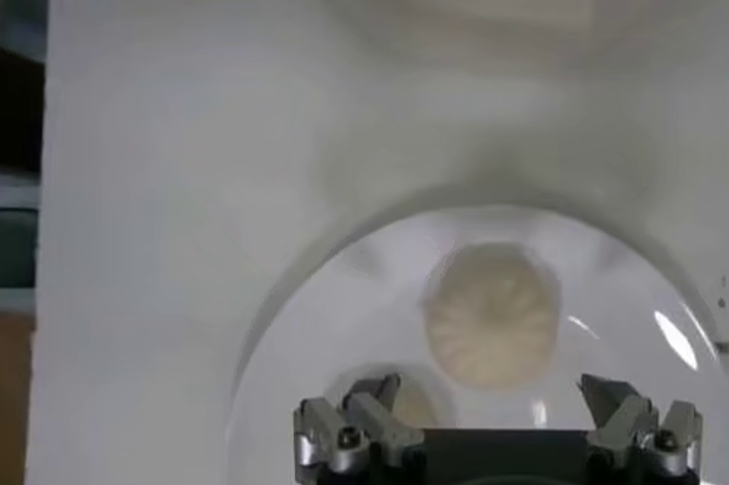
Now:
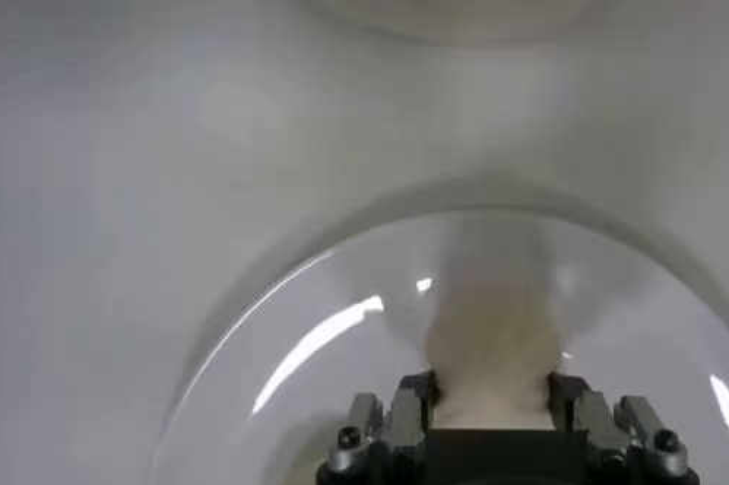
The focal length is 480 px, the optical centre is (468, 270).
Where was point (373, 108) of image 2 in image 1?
[403, 118]
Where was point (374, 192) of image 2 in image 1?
[402, 187]
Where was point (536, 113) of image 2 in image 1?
[538, 127]
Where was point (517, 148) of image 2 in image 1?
[522, 155]
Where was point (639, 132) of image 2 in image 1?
[622, 146]
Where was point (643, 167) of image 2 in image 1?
[625, 175]
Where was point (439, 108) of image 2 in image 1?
[458, 120]
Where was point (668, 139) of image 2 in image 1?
[646, 152]
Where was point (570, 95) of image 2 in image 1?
[566, 114]
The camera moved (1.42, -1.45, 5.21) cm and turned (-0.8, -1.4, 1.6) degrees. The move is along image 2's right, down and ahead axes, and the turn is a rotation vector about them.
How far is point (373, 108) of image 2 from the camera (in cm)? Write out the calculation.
Match in image 1: (403, 118)
Lens distortion: small
With the camera's turn undone = (403, 118) rotated by (0.8, 1.4, -1.6) degrees = (410, 113)
Disparity in x = 410 - 373 = 37 px
Pixels from centre = 410 - 468 = -58 px
Depth = (focal length * move right - pixels from centre * move ahead) / disparity = (480 * 1.42 - (-58) * 5.21) / 37 = (681.6 - (-302.18)) / 37 = 983.78 / 37 = 26.6 cm
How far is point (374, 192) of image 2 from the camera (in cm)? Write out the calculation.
Match in image 1: (402, 187)
Lens distortion: small
With the camera's turn undone = (402, 187) rotated by (0.8, 1.4, -1.6) degrees = (411, 182)
Disparity in x = 411 - 374 = 37 px
Pixels from centre = 411 - 468 = -57 px
Depth = (focal length * move right - pixels from centre * move ahead) / disparity = (480 * 1.42 - (-57) * 5.21) / 37 = (681.6 - (-296.97)) / 37 = 978.57 / 37 = 26.4 cm
